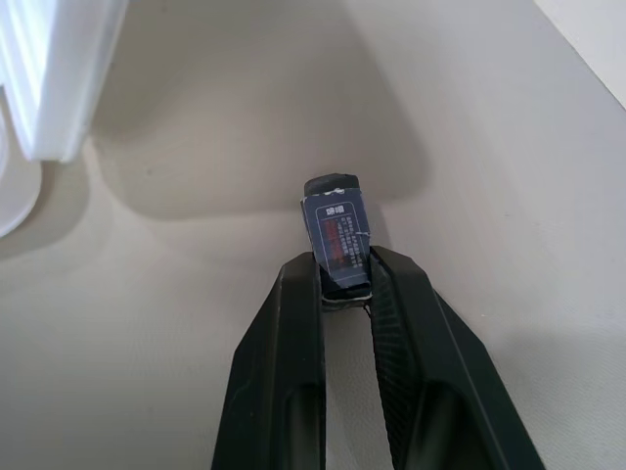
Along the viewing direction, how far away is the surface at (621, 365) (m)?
~0.10 meters
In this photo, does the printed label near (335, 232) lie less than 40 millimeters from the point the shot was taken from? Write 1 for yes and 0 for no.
0
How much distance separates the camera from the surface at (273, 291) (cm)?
~8 centimeters
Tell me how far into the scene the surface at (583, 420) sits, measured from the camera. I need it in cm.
~9 centimeters
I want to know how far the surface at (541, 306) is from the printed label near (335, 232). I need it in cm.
~6 centimeters
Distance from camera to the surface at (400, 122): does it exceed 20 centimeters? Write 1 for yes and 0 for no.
0
